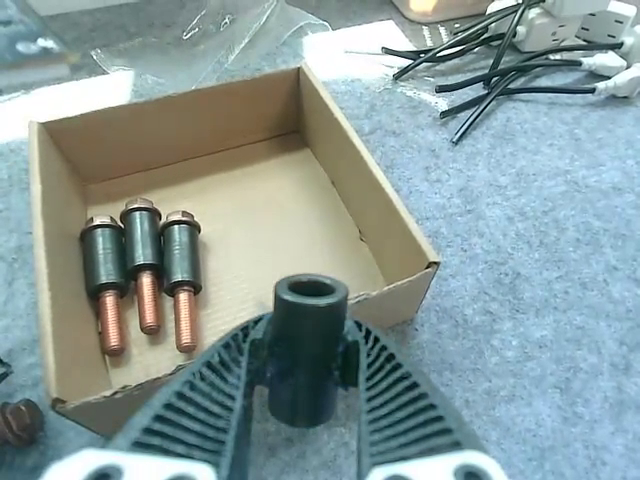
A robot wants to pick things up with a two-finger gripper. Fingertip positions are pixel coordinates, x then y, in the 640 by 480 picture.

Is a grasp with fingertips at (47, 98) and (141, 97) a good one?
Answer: No

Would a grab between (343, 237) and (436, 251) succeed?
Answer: Yes

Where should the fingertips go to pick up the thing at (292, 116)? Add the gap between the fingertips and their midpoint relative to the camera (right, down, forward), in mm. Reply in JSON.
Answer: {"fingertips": [[6, 198], [120, 192]], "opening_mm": 57, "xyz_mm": [-140, -24, 236]}

